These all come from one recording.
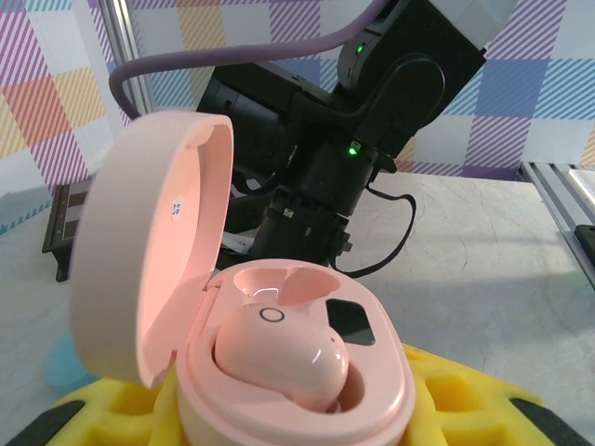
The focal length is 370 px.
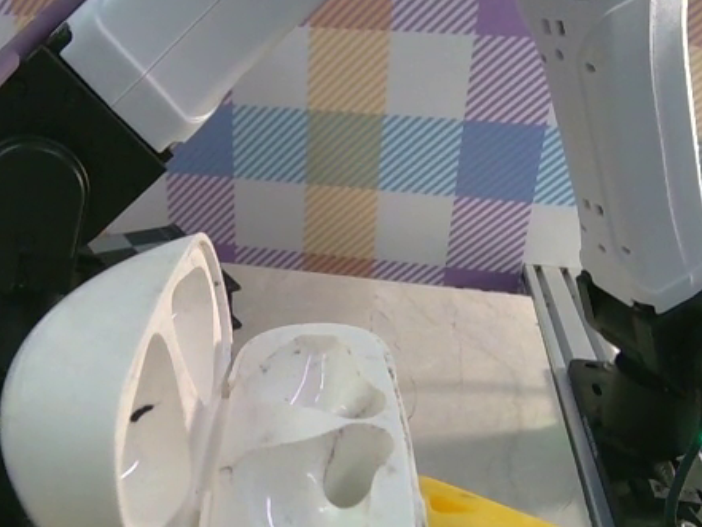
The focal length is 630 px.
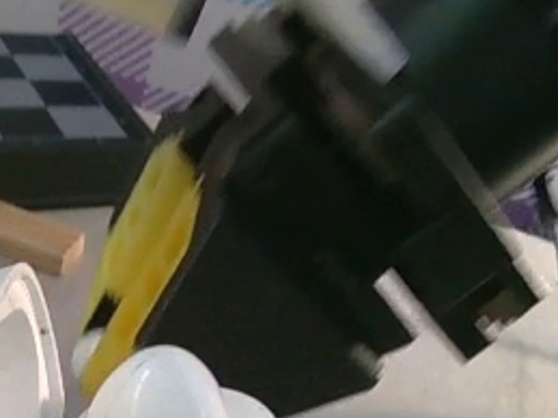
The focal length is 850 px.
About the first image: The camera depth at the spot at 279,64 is 65.4 cm.
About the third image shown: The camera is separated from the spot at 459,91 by 17.9 cm.
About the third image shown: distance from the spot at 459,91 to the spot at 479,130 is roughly 0.9 cm
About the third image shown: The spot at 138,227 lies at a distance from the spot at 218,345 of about 4.7 cm.
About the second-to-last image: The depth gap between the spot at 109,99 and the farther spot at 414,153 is 51.0 cm.
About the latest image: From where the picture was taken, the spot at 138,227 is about 21.2 cm away.
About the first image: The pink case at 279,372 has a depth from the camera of 5.2 cm.
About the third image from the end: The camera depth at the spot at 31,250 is 45.6 cm.
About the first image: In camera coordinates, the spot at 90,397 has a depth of 6.3 cm.
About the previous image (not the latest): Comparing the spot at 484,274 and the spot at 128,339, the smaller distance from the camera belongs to the spot at 128,339.
